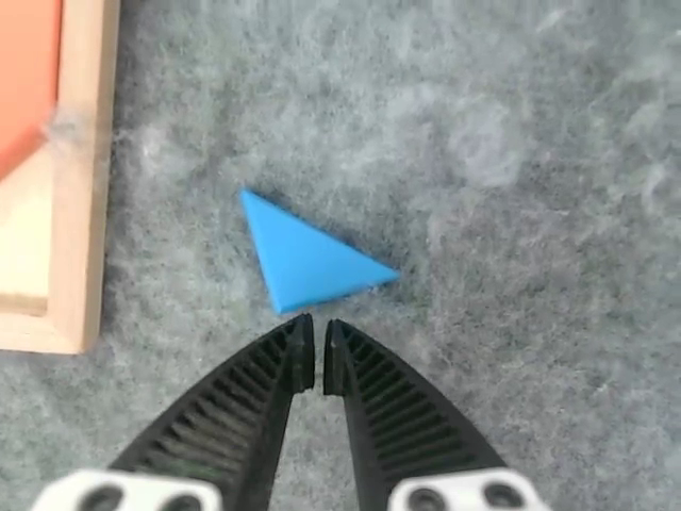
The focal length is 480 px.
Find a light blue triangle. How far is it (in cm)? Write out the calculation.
Pixel: (303, 261)
Edge pixels: (276, 312), (321, 230)
Apparent span = sqrt((321 - 276)**2 + (312 - 230)**2) = 94 px
Real span ~ 2.4 cm
Distance from the camera = focal length * real span / apparent span = 480 * 2.4 / 94 = 12.3 cm
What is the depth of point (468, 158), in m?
0.132
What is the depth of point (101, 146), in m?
0.122
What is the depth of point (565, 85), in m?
0.132
